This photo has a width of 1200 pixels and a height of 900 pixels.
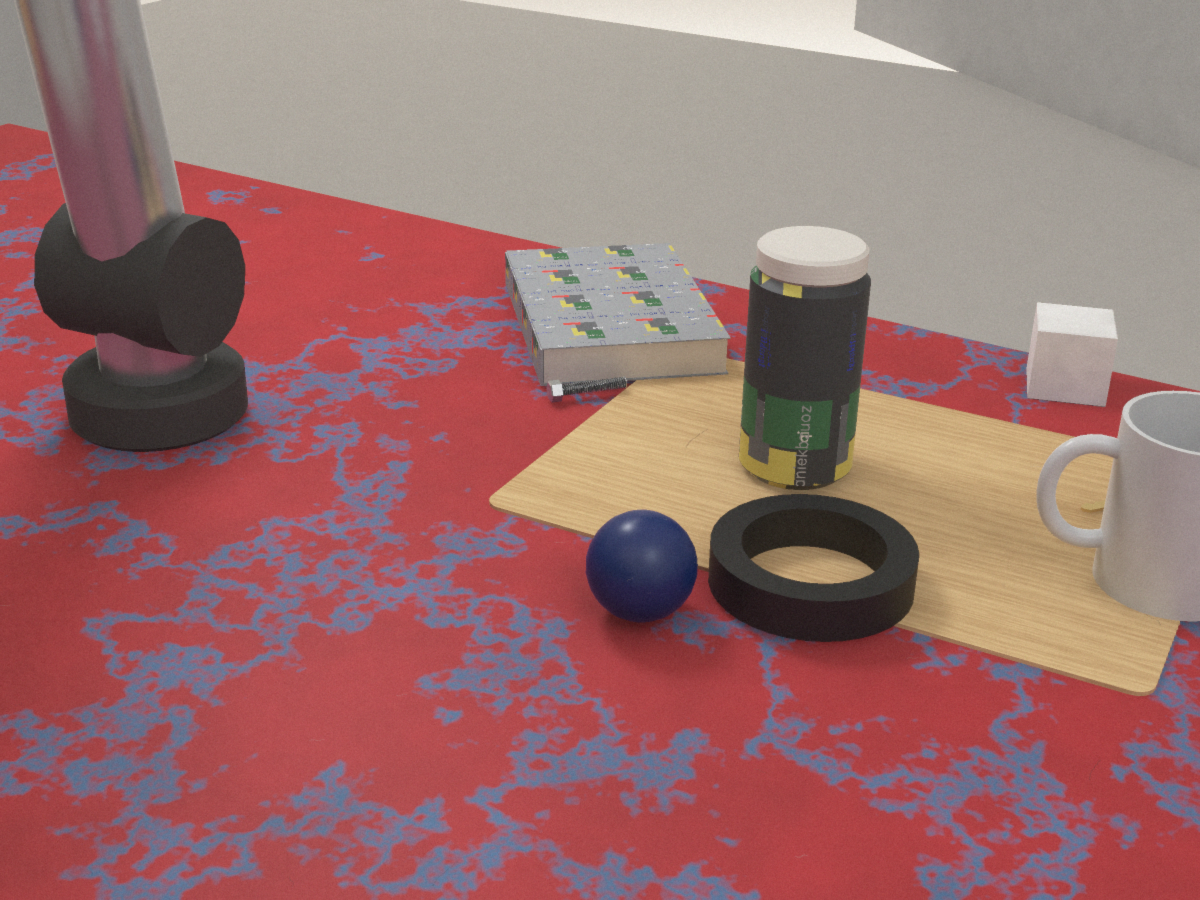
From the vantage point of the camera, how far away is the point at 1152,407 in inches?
31.82

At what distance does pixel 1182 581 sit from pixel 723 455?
28.1cm

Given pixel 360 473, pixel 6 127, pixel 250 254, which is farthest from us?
pixel 6 127

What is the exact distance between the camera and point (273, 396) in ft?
3.314

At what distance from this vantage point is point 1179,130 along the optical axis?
4438 mm

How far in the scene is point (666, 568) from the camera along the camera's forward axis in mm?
750

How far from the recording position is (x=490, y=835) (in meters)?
0.639

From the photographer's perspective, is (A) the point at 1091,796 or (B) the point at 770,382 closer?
(A) the point at 1091,796

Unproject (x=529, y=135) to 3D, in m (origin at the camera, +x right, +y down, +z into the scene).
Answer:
(-0.211, -0.940, 4.586)

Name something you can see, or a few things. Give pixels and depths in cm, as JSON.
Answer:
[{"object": "block", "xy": [1071, 354], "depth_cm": 100.4}]

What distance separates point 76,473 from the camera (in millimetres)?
912

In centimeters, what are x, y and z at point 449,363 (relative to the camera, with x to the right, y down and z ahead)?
(-10.4, -6.0, 106.1)

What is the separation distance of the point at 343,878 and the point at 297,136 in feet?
13.615

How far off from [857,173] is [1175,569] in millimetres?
3648

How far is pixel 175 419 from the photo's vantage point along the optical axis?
36.59 inches

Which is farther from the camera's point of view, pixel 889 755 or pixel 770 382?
pixel 770 382

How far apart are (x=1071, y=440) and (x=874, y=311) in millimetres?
2646

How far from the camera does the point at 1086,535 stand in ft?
2.657
